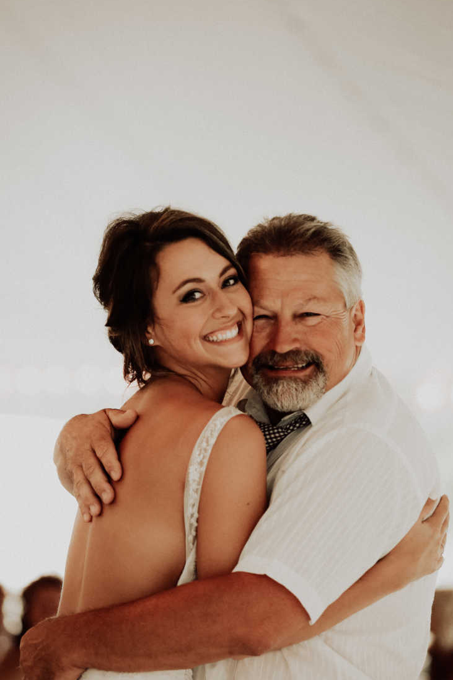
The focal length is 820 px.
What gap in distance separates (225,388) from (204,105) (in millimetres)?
3299

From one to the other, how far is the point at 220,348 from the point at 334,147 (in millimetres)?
3524

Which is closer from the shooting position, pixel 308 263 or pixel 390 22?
pixel 308 263

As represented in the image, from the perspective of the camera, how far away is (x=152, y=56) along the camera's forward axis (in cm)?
484

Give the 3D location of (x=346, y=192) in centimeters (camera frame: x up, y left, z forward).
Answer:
(97, -79, 541)

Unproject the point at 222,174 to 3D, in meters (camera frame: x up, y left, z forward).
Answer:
(1.09, 0.03, 5.44)

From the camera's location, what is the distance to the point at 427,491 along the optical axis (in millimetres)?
1742

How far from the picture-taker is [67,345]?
663 cm

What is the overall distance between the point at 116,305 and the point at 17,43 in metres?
3.28

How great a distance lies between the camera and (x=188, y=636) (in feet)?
4.84

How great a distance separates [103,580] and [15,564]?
5746 millimetres

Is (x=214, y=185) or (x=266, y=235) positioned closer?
(x=266, y=235)

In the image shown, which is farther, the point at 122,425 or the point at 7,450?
the point at 7,450

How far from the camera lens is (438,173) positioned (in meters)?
5.20

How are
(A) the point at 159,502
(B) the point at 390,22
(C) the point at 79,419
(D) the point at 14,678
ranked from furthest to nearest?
(B) the point at 390,22
(D) the point at 14,678
(C) the point at 79,419
(A) the point at 159,502

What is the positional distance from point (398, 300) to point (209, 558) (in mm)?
4728

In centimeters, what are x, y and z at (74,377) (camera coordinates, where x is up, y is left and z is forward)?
(-30, 123, 672)

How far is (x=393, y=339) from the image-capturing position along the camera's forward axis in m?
6.42

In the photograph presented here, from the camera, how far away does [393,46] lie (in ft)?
15.7

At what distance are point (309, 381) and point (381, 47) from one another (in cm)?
350

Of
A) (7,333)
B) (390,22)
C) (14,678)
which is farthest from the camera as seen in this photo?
(7,333)

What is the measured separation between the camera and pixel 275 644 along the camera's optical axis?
146 cm

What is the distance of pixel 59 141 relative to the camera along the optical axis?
5127 mm
